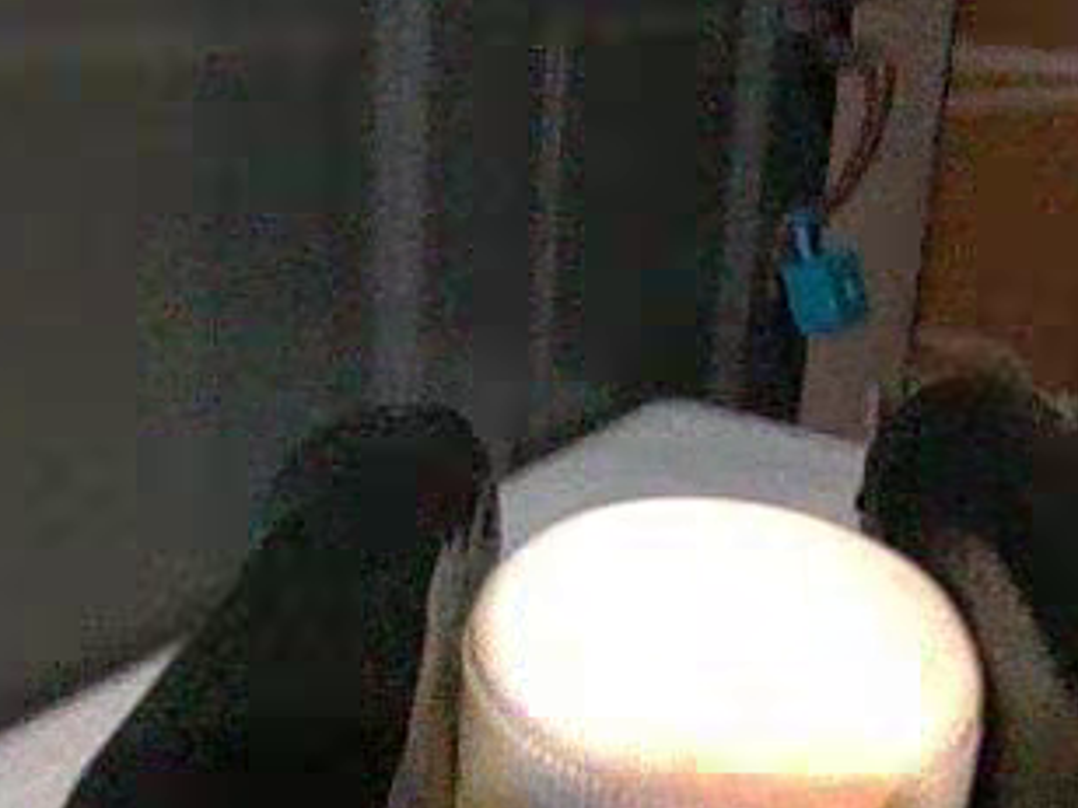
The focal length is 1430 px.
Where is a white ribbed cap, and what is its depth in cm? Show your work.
Position in the image: (719, 697)
Edges: (465, 751), (963, 803)
Size in pixels = √((963 - 465)² + (803 - 751)²) = 501 px
Physical size ≈ 2.5 cm
Distance = focal length × physical size / size in pixels = 1430 × 2.5 / 501 = 7.1 cm
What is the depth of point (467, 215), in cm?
59.6
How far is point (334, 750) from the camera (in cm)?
6.2
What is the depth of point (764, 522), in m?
0.084
